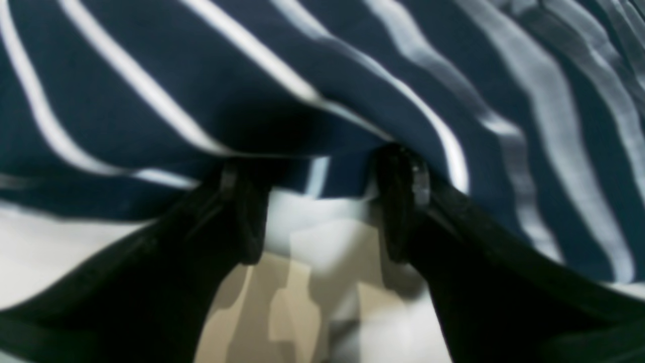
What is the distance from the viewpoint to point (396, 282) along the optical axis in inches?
5.46

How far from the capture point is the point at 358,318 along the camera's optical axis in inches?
5.39

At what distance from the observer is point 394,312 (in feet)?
0.452

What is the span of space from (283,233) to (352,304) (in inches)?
1.96

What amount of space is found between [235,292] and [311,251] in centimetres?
4.2

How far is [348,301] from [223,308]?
0.062 meters

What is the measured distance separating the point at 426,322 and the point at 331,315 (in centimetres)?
4.8

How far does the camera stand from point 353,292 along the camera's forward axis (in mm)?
137

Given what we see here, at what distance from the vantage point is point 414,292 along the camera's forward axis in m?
0.139

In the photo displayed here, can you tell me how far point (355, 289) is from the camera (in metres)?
0.138

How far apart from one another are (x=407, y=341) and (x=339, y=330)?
0.115 ft

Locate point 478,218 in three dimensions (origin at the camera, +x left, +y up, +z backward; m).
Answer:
(-0.038, -0.009, -0.069)

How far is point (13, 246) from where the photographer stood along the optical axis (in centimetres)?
12.5

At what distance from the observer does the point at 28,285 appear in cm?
12.3

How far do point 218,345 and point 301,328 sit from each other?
41mm

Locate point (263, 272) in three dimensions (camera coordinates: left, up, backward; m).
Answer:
(0.032, -0.044, -0.136)

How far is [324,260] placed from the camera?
13.7 centimetres

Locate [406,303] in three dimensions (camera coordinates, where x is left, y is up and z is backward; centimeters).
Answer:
(-4.0, -6.0, -13.8)
